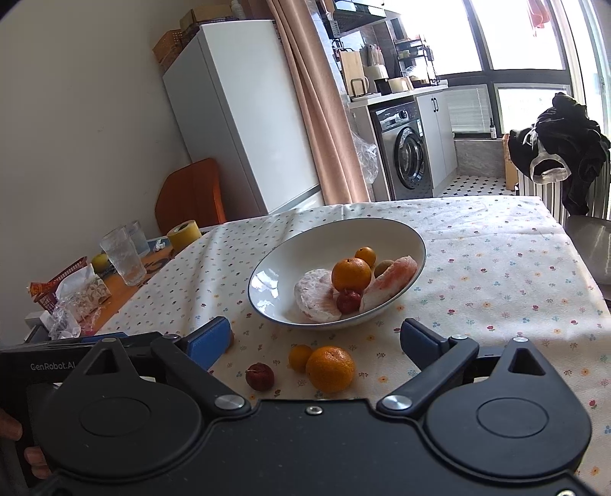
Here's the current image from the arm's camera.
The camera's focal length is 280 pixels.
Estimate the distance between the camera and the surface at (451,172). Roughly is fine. The depth of the surface at (451,172) is 2368 mm.
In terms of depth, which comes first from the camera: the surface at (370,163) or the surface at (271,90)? In this photo, of the surface at (370,163) and the surface at (271,90), the one closer to the camera is the surface at (271,90).
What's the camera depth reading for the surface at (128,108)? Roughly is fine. Relative to the camera, the surface at (128,108) sits at a depth of 1093 mm.
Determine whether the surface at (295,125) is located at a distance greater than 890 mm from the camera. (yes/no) yes
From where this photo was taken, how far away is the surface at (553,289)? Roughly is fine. The camera sees the surface at (553,289) at a depth of 212 mm.
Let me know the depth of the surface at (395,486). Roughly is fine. The depth at the surface at (395,486) is 33 mm.
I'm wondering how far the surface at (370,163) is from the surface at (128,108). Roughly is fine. The real-world distance between the surface at (128,108) and the surface at (370,163) is approximately 1354 mm.
